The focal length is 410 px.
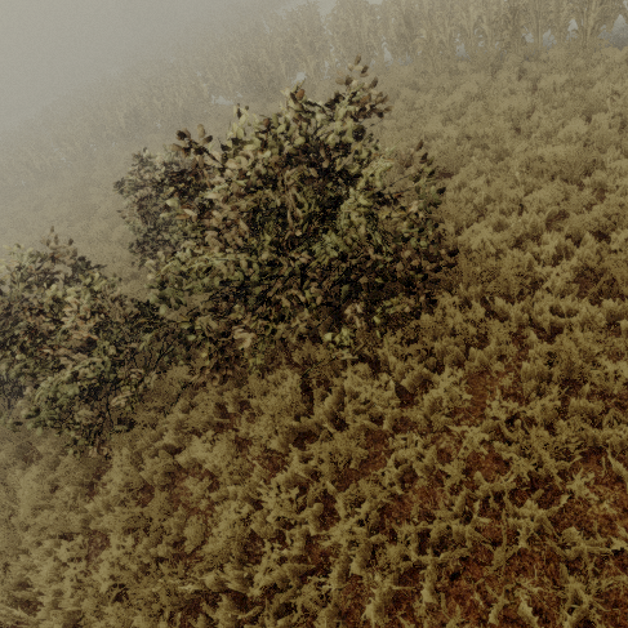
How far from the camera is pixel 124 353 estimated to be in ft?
21.1

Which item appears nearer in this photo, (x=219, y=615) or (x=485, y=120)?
(x=219, y=615)

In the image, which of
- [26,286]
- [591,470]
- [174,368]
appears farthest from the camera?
[26,286]

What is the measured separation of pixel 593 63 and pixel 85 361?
11902 millimetres

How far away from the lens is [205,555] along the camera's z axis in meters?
5.34

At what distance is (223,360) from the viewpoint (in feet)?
20.4

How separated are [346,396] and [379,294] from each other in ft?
5.67

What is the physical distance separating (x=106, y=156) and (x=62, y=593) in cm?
1937

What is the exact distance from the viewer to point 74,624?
18.9 feet

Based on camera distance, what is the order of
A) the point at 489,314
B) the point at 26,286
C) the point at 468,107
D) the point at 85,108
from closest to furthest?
the point at 489,314
the point at 26,286
the point at 468,107
the point at 85,108

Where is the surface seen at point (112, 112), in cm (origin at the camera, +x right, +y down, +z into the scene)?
(-1018, -1036, 2157)

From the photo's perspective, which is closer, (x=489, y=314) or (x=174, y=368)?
(x=489, y=314)

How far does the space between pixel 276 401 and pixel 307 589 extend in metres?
2.17

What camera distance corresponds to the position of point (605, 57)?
27.2 ft

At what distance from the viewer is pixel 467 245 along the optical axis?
21.3 feet

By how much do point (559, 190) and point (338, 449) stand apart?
568cm

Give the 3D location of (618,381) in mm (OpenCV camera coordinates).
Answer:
(3550, 777, 4542)

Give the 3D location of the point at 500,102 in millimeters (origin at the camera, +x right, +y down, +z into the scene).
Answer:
(4119, -4649, 8423)

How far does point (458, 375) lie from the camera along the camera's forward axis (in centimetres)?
504

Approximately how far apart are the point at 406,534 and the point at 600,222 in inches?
198

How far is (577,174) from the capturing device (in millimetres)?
6713

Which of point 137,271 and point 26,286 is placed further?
point 137,271

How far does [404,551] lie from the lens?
4.46 meters
